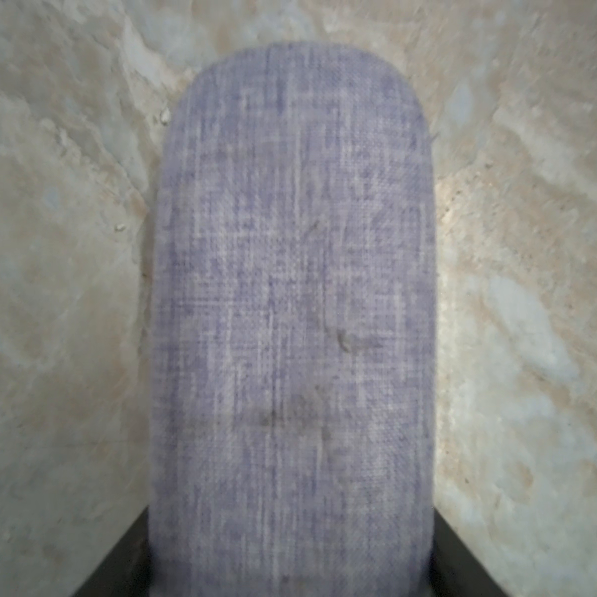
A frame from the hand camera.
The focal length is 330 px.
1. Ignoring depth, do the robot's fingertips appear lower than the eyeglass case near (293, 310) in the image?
Yes.
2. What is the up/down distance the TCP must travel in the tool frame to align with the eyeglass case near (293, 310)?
55 millimetres up relative to the gripper axis.
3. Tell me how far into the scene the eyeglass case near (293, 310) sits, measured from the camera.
That's 71 millimetres.
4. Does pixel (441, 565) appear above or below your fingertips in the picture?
In the picture, pixel (441, 565) is below the fingertips.
